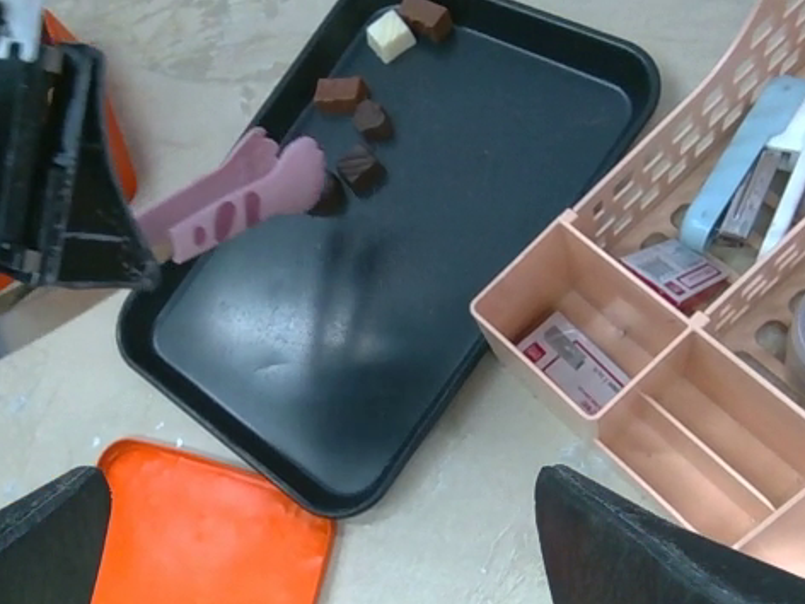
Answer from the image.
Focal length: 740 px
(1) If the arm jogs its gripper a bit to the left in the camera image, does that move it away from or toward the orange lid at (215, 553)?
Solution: toward
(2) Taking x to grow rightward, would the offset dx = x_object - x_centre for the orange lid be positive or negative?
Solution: negative
